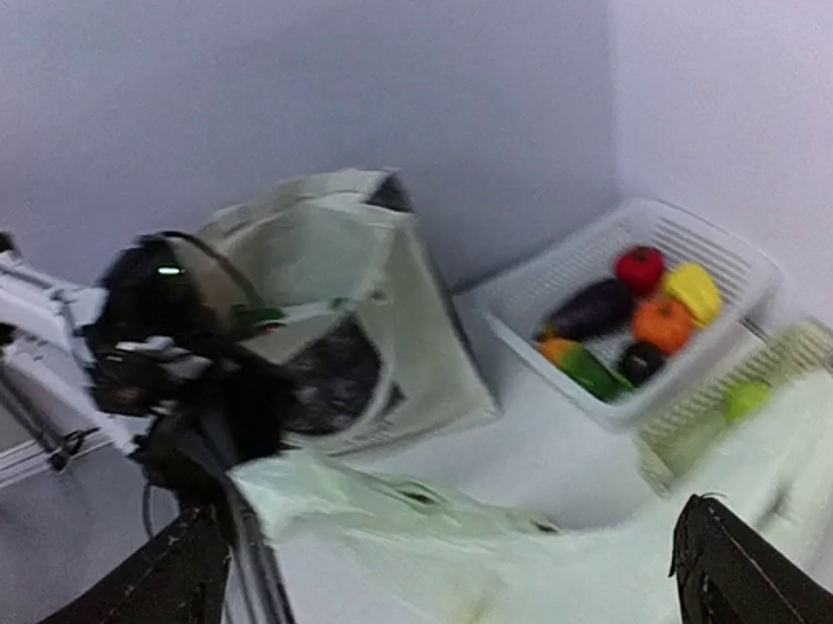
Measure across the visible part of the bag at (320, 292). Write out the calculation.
True size ≈ 35.1 cm
Edge pixels: (277, 188), (384, 442)
Size in pixels = √((384 - 277)² + (442 - 188)²) = 276 px
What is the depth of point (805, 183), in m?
0.584
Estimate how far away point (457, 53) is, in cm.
72.4
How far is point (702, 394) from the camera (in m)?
0.591
